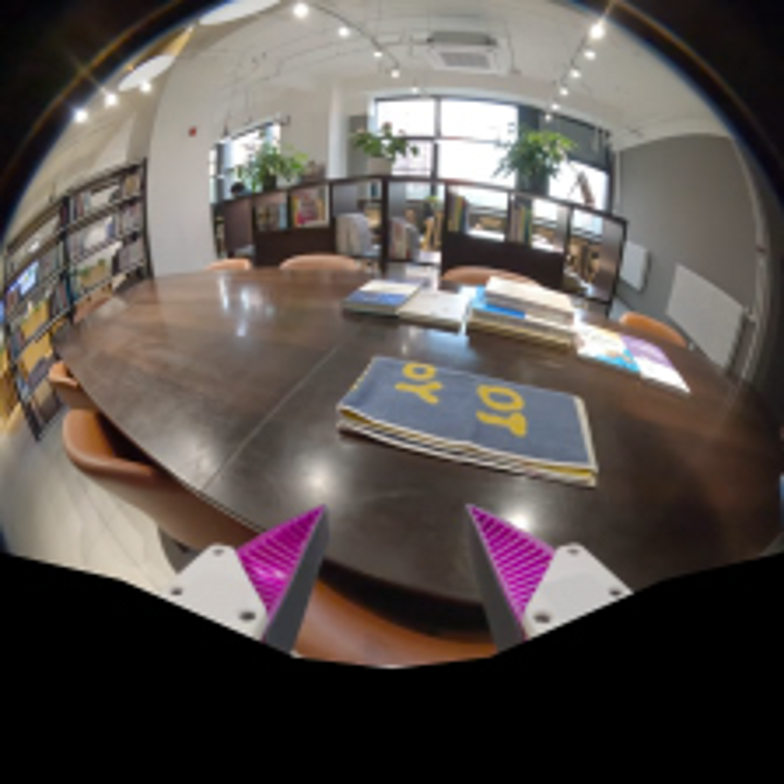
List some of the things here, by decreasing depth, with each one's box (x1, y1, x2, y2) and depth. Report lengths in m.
1. white radiator: [620, 242, 648, 290], 3.291 m
2. green potted plant: [234, 140, 308, 192], 1.722 m
3. green potted plant: [354, 122, 420, 175], 1.620 m
4. brown leather chair: [441, 266, 539, 287], 1.040 m
5. blue book: [343, 280, 420, 315], 0.770 m
6. white book: [399, 290, 469, 329], 0.743 m
7. stack of books: [466, 287, 574, 350], 0.642 m
8. stack of books: [574, 326, 690, 396], 0.585 m
9. stack of books: [336, 357, 598, 486], 0.437 m

